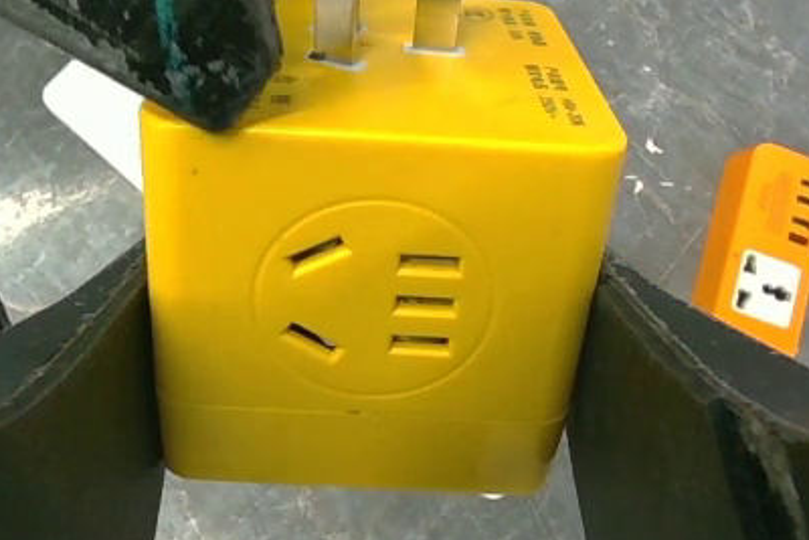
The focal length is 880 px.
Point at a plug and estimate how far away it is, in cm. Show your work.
Location: (375, 229)
Endpoints: (144, 185), (608, 206)
Span in pixels = √((608 − 144)² + (206 − 185)²) = 464 px
True span ≈ 5.6 cm
Depth = focal length × true span / span in pixels = 880 × 5.6 / 464 = 10.6 cm
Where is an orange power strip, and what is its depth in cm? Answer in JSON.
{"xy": [773, 189], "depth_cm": 47.3}
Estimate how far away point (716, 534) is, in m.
0.075
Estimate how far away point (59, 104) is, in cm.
44.3
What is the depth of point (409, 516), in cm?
44.3
